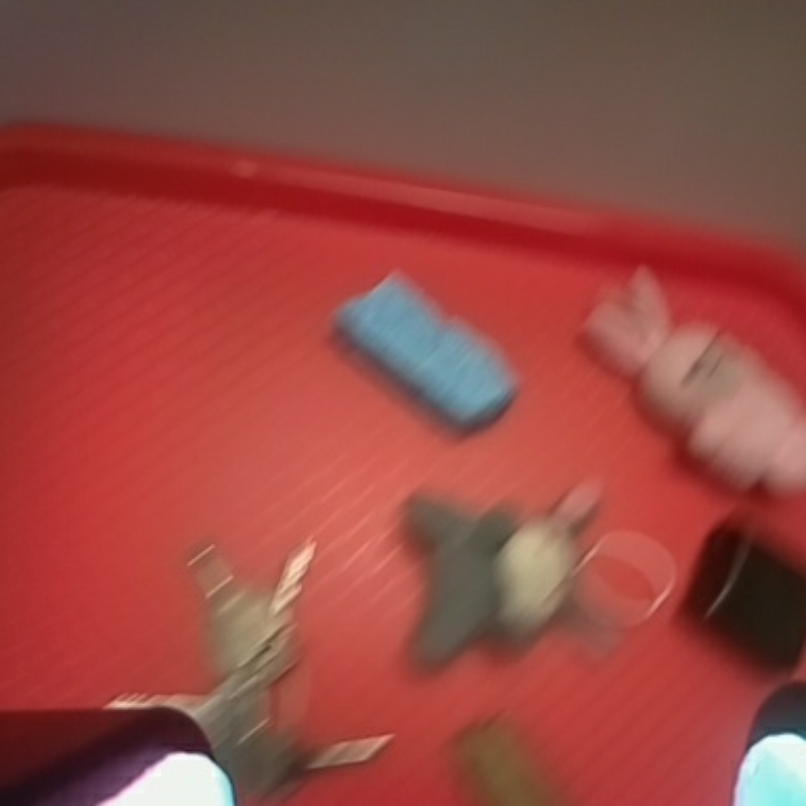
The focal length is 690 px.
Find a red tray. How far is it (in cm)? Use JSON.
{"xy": [93, 382], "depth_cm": 26.5}
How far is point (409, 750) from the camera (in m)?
0.25
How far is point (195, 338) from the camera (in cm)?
27.4
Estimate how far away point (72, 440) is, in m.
0.26
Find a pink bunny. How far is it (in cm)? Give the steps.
Location: (708, 386)
Opposite edges: (682, 428), (743, 348)
Size in pixels = sqrt((743 - 682)^2 + (428 - 348)^2) = 101 px
Physical size ≈ 4.0 cm
Depth = focal length * physical size / size in pixels = 690 * 4.0 / 101 = 27.3 cm
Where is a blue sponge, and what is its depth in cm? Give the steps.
Location: (392, 323)
Opposite edges: (360, 296), (503, 412)
Size in pixels = sqrt((503 - 360)^2 + (412 - 296)^2) = 184 px
Physical size ≈ 7.1 cm
Depth = focal length * physical size / size in pixels = 690 * 7.1 / 184 = 26.6 cm
